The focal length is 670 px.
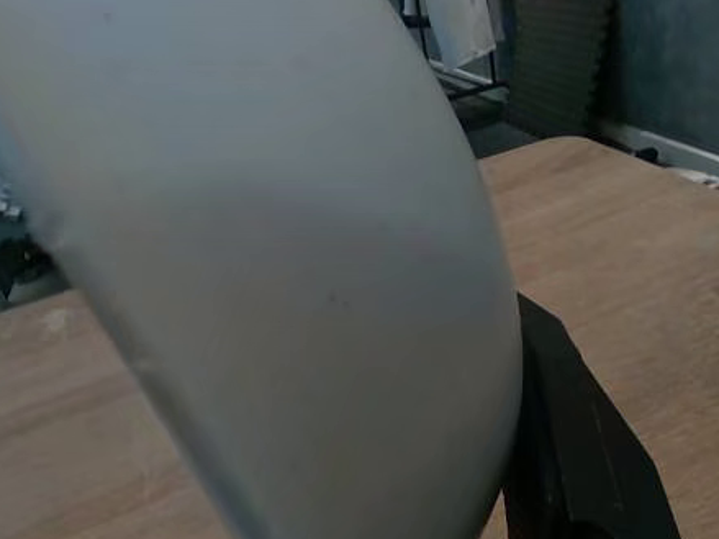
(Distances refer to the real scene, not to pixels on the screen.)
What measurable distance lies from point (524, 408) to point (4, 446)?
36.8 cm

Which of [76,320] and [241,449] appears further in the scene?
[76,320]

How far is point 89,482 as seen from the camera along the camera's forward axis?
0.334 meters

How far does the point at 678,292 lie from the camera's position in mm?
373

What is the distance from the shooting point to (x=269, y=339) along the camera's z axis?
6.3cm

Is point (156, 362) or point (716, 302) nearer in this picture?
point (156, 362)

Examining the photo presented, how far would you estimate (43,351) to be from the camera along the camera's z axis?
44.7 cm

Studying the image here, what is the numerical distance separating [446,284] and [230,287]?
21 millimetres

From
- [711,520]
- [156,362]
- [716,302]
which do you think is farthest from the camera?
[716,302]

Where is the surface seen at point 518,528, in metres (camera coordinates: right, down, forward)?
(0.018, 0.029, 0.076)

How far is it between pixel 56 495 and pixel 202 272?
31.9 centimetres

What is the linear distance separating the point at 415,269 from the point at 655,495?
1.30 inches

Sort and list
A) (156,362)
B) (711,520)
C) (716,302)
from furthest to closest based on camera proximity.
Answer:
1. (716,302)
2. (711,520)
3. (156,362)

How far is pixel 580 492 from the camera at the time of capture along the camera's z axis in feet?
0.216

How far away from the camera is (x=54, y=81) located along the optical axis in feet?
0.186

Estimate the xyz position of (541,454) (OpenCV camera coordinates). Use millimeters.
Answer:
(19, 19, 70)

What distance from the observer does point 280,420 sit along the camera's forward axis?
0.207 feet

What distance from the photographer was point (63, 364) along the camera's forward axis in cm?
42.9

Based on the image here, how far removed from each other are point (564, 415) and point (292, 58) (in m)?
0.047

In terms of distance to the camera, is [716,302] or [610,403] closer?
[610,403]

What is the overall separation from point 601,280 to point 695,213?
0.353 ft

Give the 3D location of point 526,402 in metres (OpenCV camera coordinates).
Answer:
(0.019, 0.015, 0.077)

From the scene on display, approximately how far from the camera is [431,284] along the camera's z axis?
66 mm
